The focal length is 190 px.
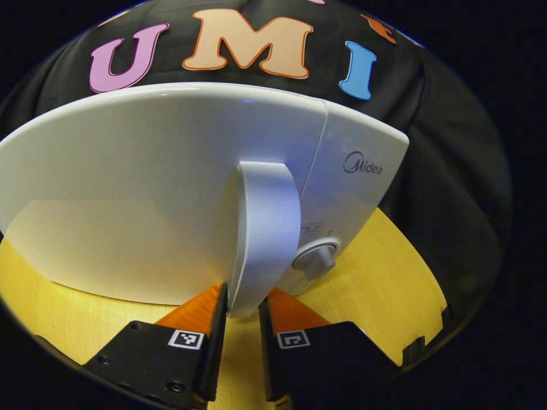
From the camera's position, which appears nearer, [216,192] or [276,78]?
[216,192]

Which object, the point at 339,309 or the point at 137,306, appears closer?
the point at 137,306

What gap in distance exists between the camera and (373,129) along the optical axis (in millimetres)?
74

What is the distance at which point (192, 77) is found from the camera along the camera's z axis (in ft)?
1.052

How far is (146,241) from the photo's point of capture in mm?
85

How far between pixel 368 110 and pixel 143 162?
0.678 meters

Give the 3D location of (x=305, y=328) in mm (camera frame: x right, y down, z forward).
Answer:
(21, 73, 75)

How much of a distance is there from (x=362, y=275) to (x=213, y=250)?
295 mm

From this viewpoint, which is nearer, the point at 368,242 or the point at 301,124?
the point at 301,124

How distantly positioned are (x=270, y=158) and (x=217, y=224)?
45 mm

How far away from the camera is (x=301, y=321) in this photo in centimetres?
8.2

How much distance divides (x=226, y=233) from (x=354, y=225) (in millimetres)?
87

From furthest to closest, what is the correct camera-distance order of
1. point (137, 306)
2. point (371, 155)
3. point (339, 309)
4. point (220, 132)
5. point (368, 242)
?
point (368, 242)
point (339, 309)
point (137, 306)
point (371, 155)
point (220, 132)

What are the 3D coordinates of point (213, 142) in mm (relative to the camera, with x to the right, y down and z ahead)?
(-22, -27, 62)

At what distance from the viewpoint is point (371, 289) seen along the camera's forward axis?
258mm

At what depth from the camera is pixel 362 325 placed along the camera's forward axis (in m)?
0.195

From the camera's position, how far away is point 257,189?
6.2 cm

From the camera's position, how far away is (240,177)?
0.067 m

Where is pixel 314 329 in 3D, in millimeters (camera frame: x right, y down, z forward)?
(24, 68, 67)

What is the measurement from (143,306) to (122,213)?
6.85 inches

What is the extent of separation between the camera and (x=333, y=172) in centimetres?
8.4

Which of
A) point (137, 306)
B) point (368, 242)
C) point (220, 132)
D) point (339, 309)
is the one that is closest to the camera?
point (220, 132)

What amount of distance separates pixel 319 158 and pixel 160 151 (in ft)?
0.219
